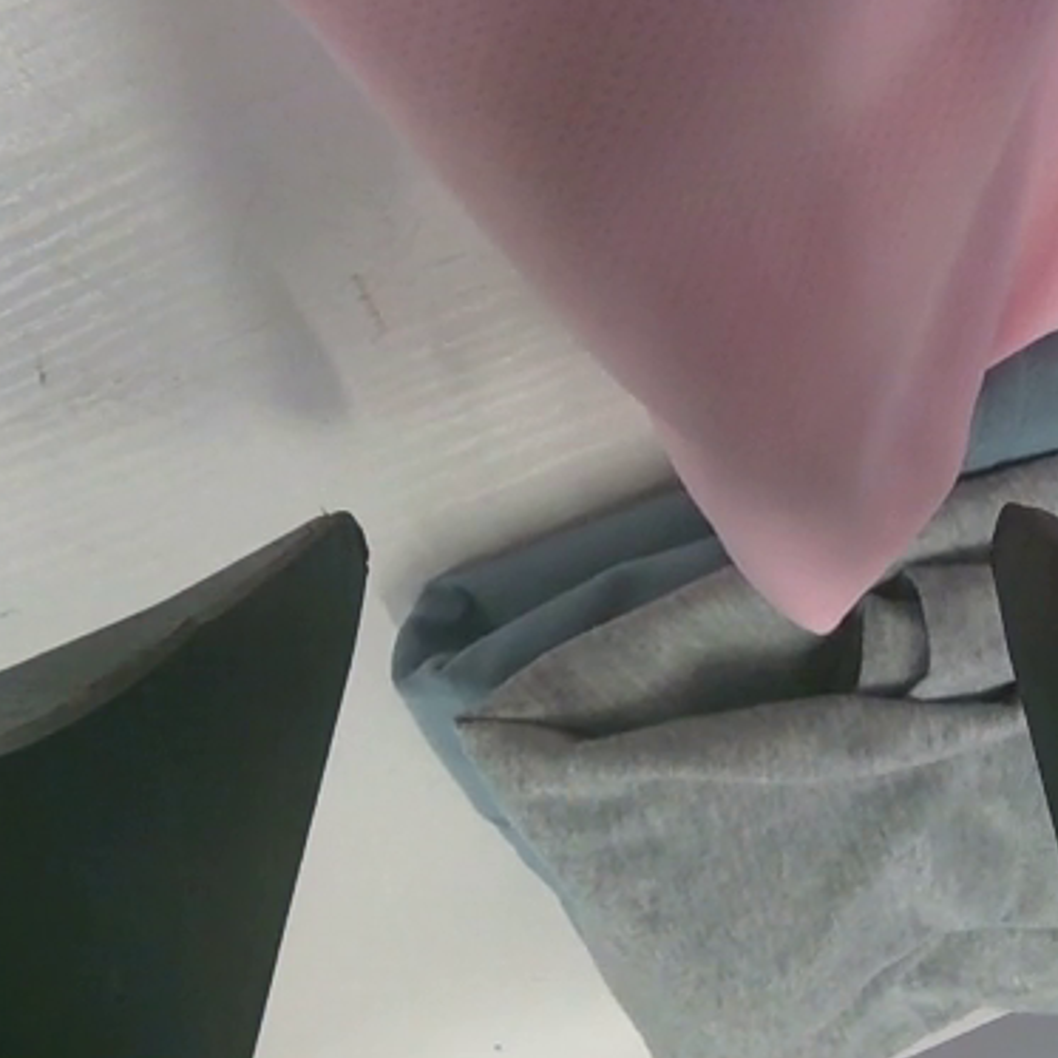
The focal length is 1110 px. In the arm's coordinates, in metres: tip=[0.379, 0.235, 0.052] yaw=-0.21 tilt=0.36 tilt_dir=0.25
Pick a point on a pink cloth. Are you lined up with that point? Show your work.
Pink cloth: pixel (846, 55)
Going straight down, the gripper lands at: (604, 380)
Error right in the image ≈ 0.023 m
Error up in the image ≈ 0.062 m
Image right, in the arm's axes = (cos(yaw), sin(yaw)) = (cos(-0.21), sin(-0.21)) = (0.978, -0.208)
Image up, in the arm's axes = (-sin(yaw), cos(yaw)) = (0.208, 0.978)
Move = error right × image right + error up × image up = 0.023 × (0.978, -0.208) + 0.062 × (0.208, 0.978) = (0.035, 0.056) m
Target = tip + move = (0.379, 0.235) + (0.035, 0.056) = (0.414, 0.291) m
Distance to move = √(0.035² + 0.056²) = 0.066 m
Lined up (within 0.02 m)? 0.066 ≥ 0.02, so no
